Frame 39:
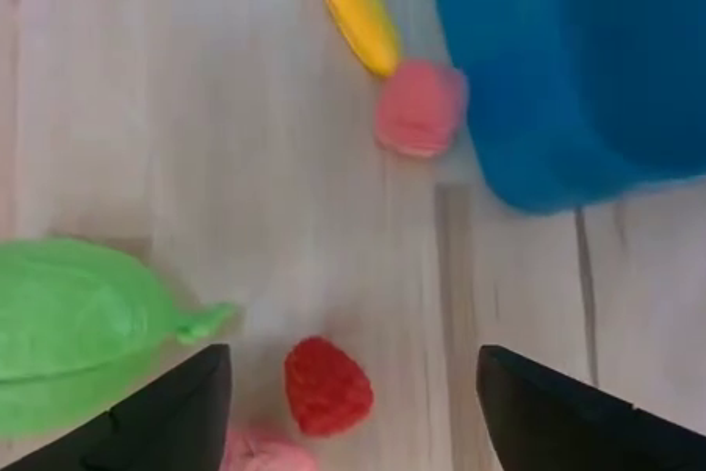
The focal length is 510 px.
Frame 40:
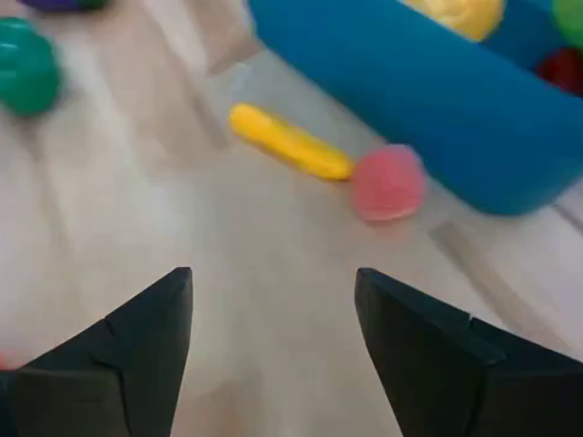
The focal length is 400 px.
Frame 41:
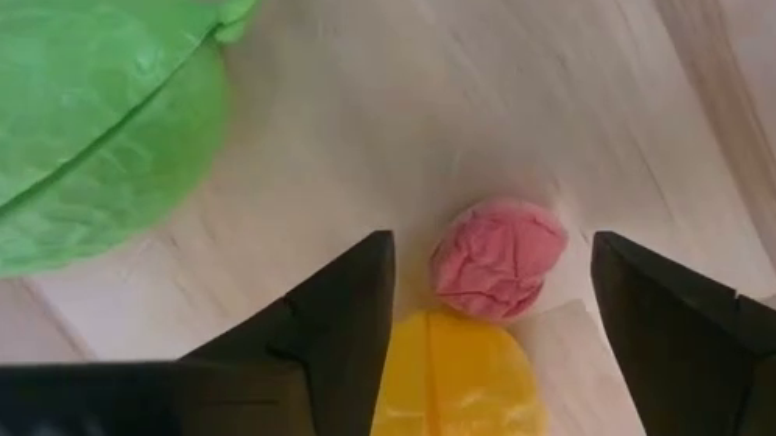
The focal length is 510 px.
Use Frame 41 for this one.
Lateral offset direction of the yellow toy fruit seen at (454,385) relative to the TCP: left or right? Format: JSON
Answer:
{"answer": "left"}
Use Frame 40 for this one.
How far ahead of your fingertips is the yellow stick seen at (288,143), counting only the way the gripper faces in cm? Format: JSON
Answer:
{"answer_cm": 7.4}
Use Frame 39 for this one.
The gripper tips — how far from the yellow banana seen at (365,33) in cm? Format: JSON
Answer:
{"answer_cm": 10.4}
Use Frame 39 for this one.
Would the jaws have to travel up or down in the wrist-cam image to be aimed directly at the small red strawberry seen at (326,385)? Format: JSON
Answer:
{"answer": "down"}
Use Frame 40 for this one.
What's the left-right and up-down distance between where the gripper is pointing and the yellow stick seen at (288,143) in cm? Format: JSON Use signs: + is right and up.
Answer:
{"right_cm": 0.7, "up_cm": 2.6}
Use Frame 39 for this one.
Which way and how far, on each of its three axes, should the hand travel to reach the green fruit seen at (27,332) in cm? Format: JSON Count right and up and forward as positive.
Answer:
{"right_cm": -7.3, "up_cm": 0.7, "forward_cm": 0.2}
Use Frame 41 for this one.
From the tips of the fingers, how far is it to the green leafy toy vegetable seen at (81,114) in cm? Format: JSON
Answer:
{"answer_cm": 8.1}
